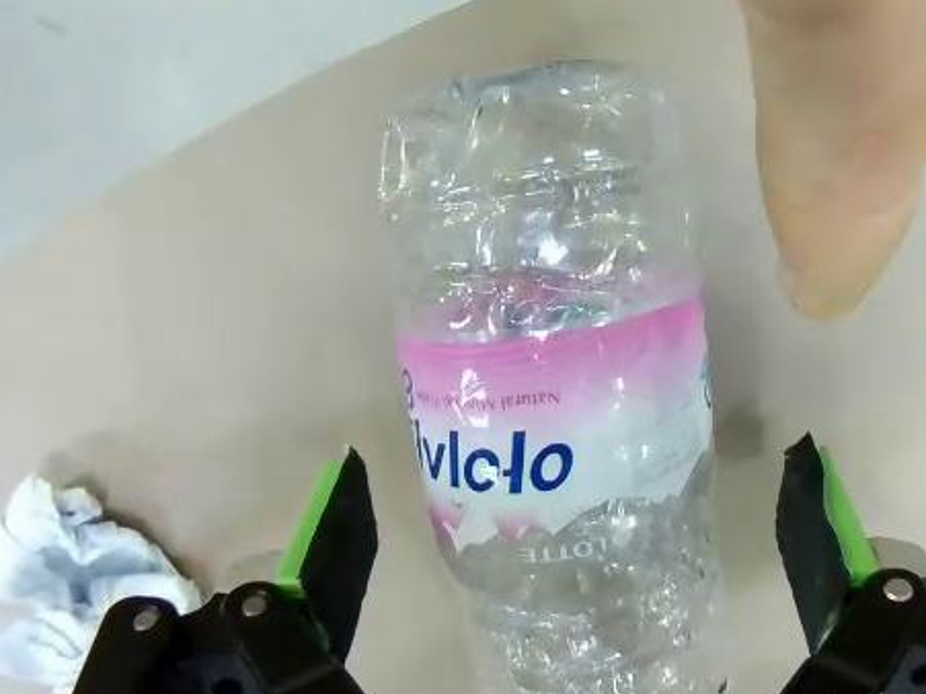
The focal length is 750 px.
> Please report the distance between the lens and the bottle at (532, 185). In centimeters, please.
10.0 cm
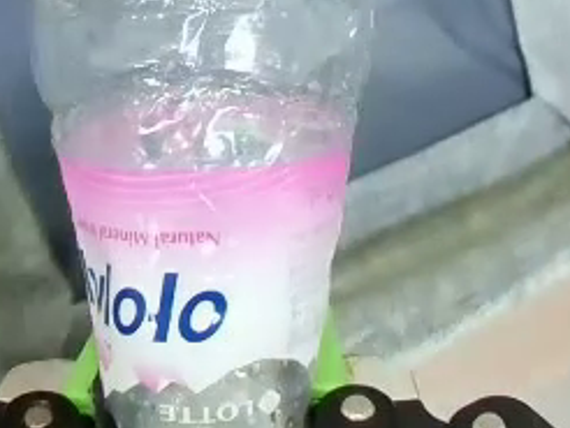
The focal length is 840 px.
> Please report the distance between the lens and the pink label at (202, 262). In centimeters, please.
10.2 cm
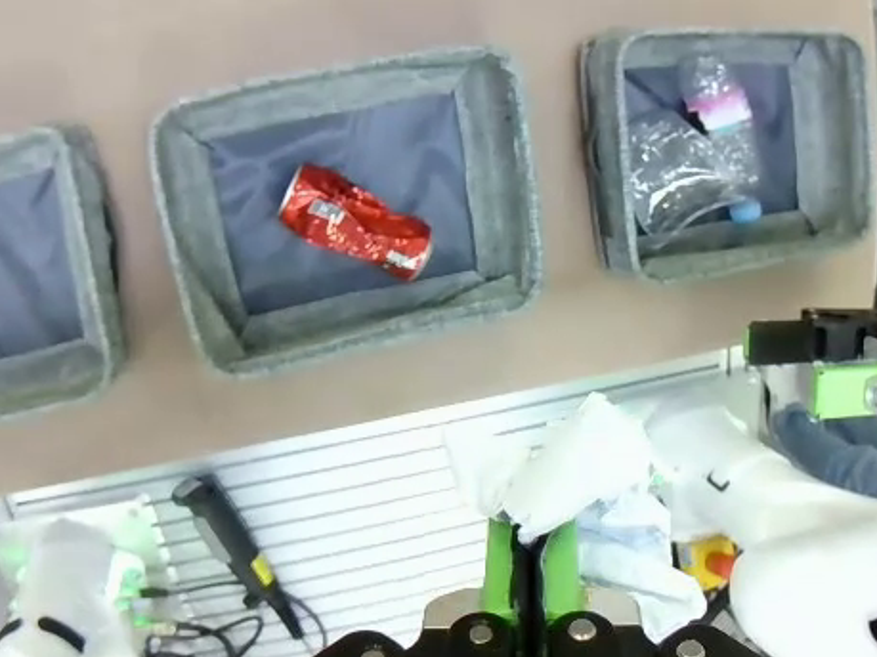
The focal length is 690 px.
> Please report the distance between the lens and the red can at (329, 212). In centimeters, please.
52.9 cm
